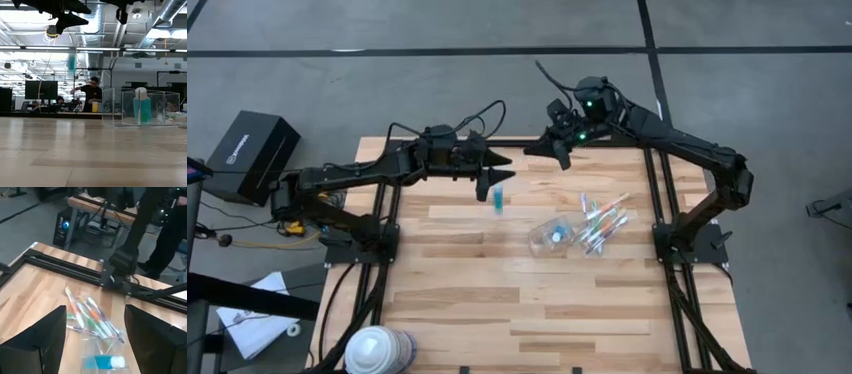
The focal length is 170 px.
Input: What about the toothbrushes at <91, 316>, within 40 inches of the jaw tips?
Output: yes
